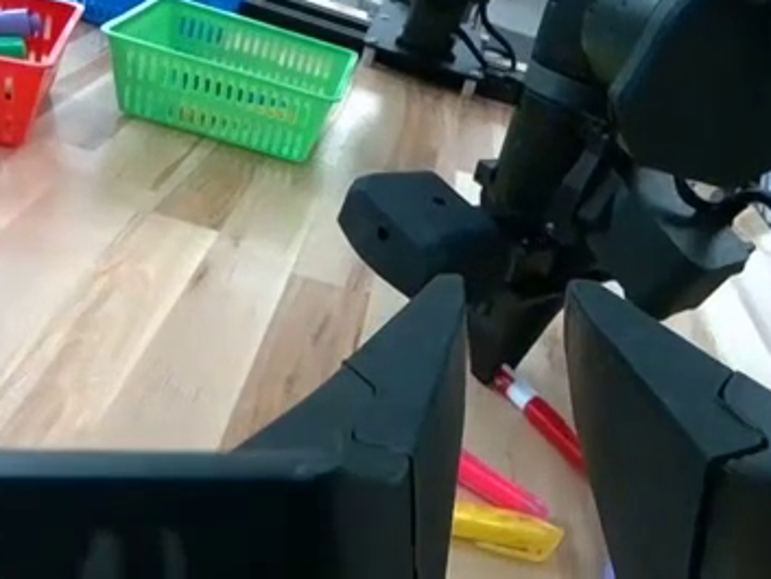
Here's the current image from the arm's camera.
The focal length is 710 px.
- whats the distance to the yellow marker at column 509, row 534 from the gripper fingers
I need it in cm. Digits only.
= 19.3
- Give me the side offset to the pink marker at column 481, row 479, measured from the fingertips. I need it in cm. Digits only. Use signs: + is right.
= -0.3
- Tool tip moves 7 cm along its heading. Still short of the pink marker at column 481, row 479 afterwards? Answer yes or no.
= yes
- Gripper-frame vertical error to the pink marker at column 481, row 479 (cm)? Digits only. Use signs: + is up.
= -15.3
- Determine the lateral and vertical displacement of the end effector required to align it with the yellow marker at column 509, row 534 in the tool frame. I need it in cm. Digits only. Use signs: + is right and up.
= (0.7, -15.8)
